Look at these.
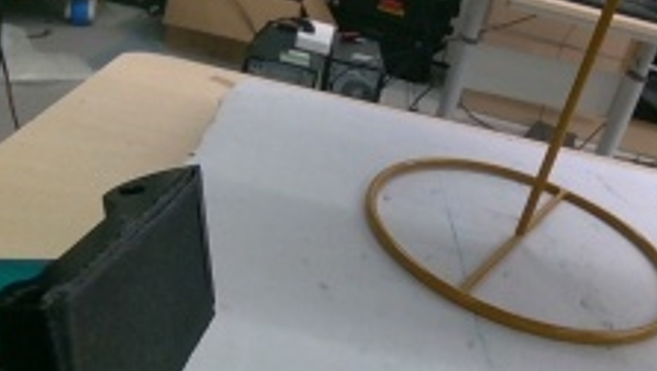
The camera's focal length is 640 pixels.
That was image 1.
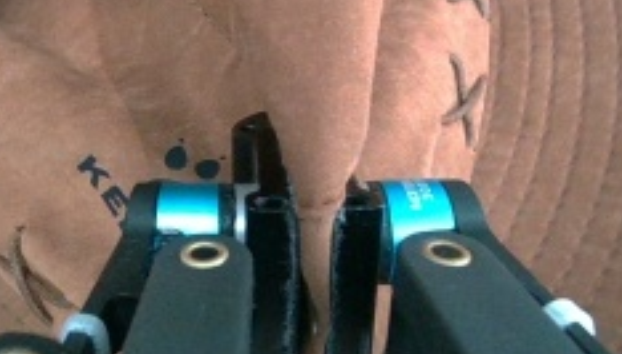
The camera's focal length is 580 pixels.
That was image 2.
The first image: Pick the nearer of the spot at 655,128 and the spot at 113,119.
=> The spot at 113,119.
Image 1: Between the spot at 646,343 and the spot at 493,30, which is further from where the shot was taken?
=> The spot at 493,30.
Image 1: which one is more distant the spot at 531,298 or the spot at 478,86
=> The spot at 478,86.
